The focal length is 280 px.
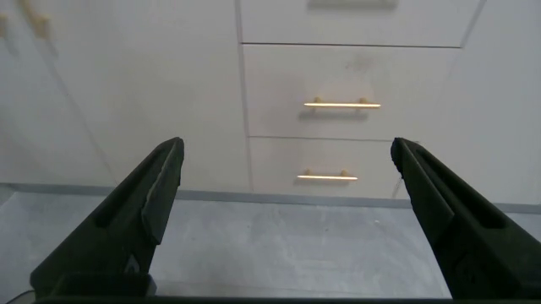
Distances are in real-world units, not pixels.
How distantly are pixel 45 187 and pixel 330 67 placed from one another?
1005mm

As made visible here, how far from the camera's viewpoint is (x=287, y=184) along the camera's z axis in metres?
0.76

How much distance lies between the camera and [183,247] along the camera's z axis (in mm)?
767

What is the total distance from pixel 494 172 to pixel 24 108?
3.883 ft

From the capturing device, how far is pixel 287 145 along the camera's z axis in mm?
666

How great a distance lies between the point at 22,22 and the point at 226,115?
1.365ft

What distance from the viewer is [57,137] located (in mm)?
698

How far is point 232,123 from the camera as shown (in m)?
0.63

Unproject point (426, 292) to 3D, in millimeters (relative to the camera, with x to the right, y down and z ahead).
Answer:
(401, 363, 701)

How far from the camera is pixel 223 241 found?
2.541 feet

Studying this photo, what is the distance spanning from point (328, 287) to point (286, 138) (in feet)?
1.30

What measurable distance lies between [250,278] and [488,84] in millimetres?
688

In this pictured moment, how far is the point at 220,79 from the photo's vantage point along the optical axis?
0.56 metres

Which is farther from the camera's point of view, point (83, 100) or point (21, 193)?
point (21, 193)

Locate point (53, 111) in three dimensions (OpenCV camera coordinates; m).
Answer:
(-0.516, -0.097, 0.643)

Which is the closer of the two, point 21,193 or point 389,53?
point 389,53

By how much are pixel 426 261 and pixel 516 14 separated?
2.004ft

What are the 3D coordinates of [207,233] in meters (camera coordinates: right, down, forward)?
(-0.183, 0.238, 0.795)

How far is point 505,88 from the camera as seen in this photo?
21.55 inches

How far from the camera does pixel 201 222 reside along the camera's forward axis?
82.3 cm

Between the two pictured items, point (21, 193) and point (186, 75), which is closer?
point (186, 75)
